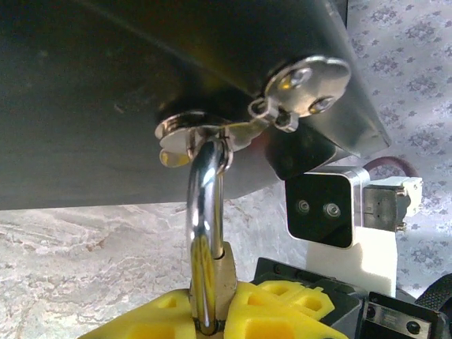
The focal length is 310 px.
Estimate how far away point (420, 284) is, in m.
0.56
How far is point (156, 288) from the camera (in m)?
0.21
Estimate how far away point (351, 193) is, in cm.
14.8
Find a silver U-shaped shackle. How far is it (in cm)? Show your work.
Location: (212, 158)
Edge pixels: (196, 316), (213, 136)
Span in the image = √((213 − 196)² + (316 − 136)²) = 181 px
True span ≈ 4.3 cm
Distance from the camera = focal length × true span ÷ span in the image = 310 × 4.3 ÷ 181 = 7.4 cm
